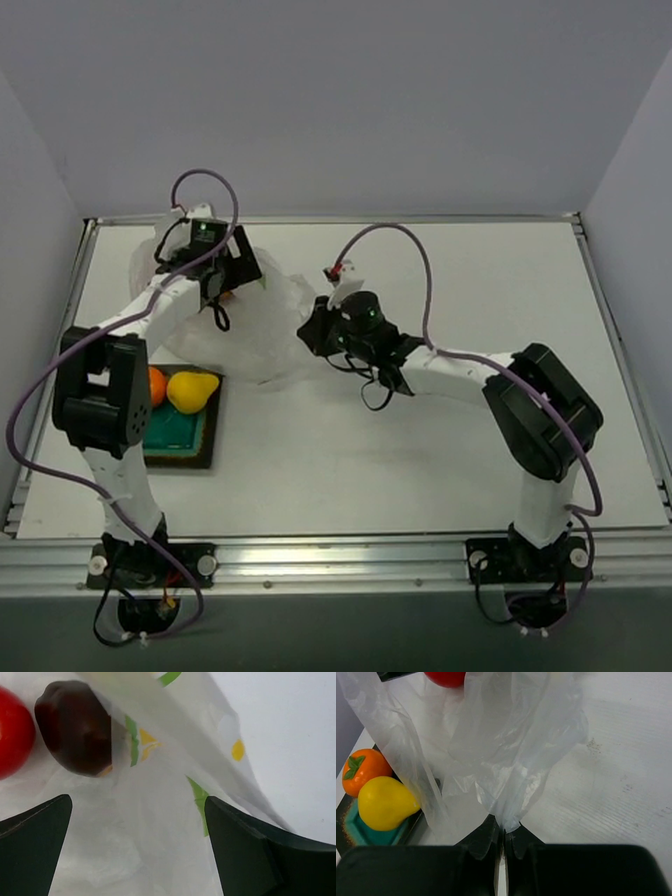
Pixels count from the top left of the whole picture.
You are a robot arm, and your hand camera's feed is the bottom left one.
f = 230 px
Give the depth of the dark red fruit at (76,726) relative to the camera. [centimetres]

Roughly 17.1 centimeters.

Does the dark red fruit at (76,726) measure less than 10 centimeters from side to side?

Yes.

